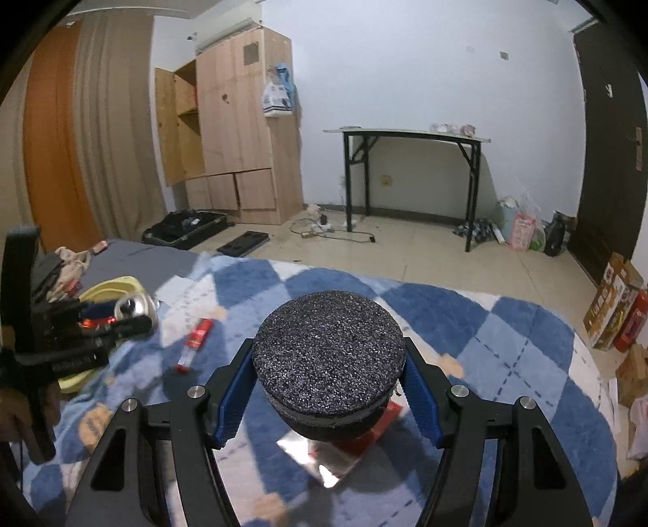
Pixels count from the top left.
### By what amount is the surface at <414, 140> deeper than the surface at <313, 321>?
It's 1488 mm farther away.

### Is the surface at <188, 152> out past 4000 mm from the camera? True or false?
False

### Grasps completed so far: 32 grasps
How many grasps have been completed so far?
32 grasps

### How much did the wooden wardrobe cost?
I can't tell the wardrobe's price from a photo.

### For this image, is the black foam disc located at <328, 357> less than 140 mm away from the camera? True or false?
True

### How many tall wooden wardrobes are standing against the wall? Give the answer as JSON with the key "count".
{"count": 1}

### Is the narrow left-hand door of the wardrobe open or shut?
The wardrobe's left-hand door is open.

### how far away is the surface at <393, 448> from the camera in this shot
Approximately 169 mm.

